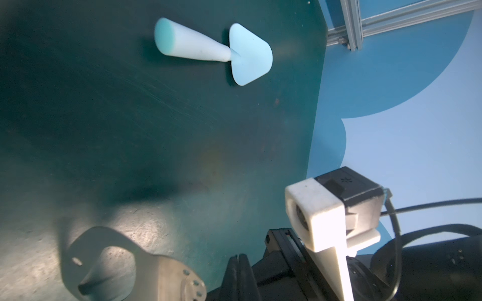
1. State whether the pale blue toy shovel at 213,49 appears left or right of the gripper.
left
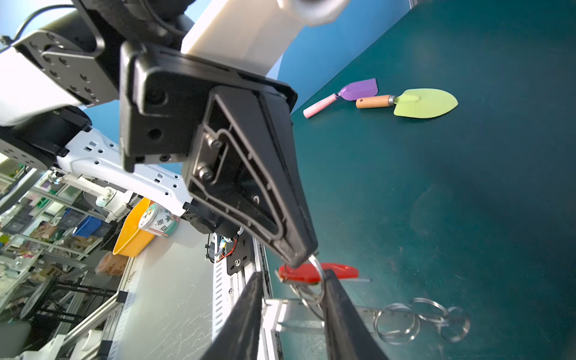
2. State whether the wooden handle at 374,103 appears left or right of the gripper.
right
